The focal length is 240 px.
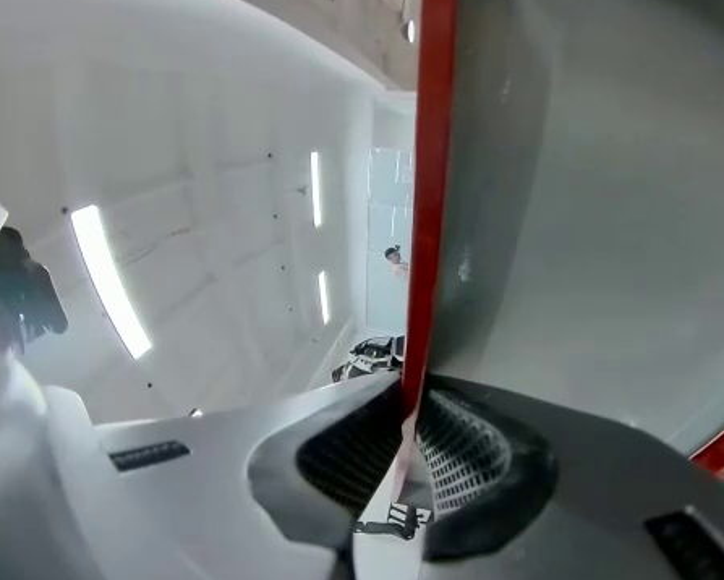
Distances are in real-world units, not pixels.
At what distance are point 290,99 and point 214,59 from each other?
1.714 meters

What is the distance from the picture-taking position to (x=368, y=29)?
11.493 feet

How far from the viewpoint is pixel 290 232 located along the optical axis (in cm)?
469.6

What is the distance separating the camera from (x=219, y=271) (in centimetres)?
351.1

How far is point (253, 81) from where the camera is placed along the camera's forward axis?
106.85 inches

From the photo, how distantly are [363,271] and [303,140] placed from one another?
3.023 meters

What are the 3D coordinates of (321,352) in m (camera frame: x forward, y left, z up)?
(5.272, 0.869, -1.322)

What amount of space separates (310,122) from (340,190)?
56.87 inches

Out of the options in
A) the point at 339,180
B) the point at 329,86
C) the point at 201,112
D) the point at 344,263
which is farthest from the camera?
the point at 344,263

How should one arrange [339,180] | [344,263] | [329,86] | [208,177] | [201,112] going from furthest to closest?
[344,263] → [339,180] → [329,86] → [208,177] → [201,112]

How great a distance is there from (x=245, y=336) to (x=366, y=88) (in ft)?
15.890

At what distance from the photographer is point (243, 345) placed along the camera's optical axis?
422.5 centimetres

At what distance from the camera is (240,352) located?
4.164 meters

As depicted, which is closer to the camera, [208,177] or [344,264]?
[208,177]

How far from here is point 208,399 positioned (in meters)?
3.534

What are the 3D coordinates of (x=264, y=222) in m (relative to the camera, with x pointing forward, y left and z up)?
(4.110, 1.708, 1.118)

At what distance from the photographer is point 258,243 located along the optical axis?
4.120m

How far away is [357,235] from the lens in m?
5.198

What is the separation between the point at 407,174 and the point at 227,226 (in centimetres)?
320.1

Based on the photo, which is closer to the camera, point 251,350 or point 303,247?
point 251,350

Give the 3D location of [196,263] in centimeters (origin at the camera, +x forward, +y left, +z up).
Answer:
(311.2, 224.9, 30.2)

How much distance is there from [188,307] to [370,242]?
139.38 inches

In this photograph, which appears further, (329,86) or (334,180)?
(334,180)
